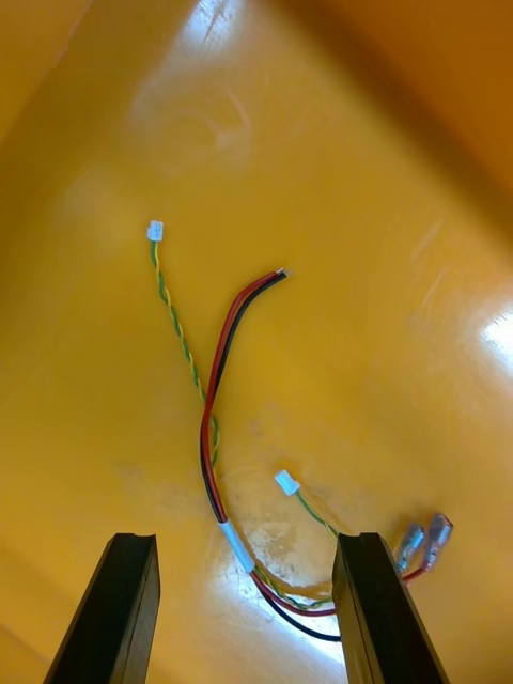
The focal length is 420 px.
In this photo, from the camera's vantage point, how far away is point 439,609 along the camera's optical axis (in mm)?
163

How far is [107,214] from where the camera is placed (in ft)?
0.452

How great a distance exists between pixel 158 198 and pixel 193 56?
0.042 meters

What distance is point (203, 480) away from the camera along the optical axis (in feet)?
0.523

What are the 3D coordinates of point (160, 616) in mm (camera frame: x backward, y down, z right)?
(-178, 117, -37)

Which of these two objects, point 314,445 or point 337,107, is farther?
point 314,445

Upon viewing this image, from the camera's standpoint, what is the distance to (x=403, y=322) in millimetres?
137

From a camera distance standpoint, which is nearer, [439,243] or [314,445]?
[439,243]

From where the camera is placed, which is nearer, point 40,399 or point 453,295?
point 453,295

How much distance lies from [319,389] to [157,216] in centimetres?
7.9

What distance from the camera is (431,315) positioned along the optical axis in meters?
0.136

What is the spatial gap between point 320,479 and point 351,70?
0.438ft

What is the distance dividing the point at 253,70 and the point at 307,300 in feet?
0.232

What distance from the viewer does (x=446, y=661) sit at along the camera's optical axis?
0.170 m

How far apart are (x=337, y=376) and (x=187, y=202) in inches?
2.98

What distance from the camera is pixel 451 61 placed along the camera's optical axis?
0.117 meters

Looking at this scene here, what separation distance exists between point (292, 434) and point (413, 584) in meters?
0.078

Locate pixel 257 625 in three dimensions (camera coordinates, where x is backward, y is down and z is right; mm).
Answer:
(-175, 119, 4)

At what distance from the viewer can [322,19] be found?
0.119m

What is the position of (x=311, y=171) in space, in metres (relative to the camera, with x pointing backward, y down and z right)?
(-0.129, -0.052, 0.020)

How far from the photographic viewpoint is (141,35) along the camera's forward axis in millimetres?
124
